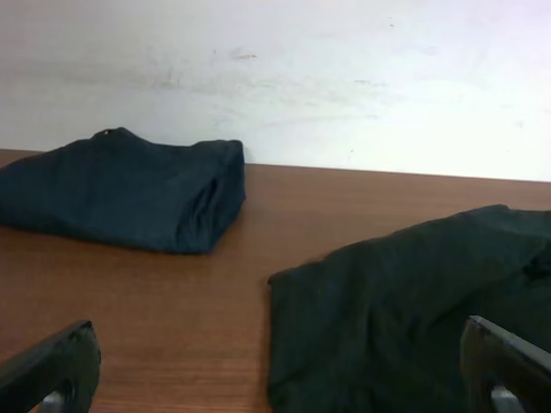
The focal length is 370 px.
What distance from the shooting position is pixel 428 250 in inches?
15.95

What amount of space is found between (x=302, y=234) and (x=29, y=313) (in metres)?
0.28

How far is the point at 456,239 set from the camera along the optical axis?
420 mm

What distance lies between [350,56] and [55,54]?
439 mm

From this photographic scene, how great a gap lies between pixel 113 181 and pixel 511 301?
0.45m

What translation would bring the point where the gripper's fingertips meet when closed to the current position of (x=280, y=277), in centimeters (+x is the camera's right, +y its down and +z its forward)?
(0.4, 3.7, 27.9)

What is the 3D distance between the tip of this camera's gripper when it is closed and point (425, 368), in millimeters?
247

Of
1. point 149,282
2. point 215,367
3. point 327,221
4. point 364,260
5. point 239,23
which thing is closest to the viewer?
point 215,367

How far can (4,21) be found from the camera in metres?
0.54

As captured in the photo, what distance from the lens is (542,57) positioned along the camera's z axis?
54.7 centimetres

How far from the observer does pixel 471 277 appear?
38.3 centimetres

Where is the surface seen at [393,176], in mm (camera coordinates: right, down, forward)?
(196, -51, 616)

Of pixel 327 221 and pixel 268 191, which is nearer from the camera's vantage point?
pixel 327 221

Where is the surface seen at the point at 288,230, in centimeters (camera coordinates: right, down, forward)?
(1.6, 2.9, 45.6)

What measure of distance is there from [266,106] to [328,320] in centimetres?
37.1

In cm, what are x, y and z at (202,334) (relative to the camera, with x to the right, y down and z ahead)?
(-6.0, 10.6, 30.9)

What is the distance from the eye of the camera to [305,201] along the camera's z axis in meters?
0.52

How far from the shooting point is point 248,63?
0.56 meters

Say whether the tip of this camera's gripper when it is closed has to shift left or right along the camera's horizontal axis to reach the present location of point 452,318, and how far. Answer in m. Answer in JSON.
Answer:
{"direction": "right", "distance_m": 0.163}

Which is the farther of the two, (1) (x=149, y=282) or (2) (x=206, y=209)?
(2) (x=206, y=209)

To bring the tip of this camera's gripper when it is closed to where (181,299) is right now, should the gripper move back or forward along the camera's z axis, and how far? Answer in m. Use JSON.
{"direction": "forward", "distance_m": 0.247}

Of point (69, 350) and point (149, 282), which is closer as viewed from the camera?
point (69, 350)

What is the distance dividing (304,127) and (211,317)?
370mm

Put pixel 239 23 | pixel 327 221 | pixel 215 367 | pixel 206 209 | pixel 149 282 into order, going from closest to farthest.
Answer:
pixel 215 367 < pixel 149 282 < pixel 206 209 < pixel 327 221 < pixel 239 23

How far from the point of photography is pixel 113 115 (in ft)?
1.97

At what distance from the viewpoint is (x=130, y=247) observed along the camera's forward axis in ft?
1.31

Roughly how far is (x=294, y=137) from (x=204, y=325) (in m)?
0.37
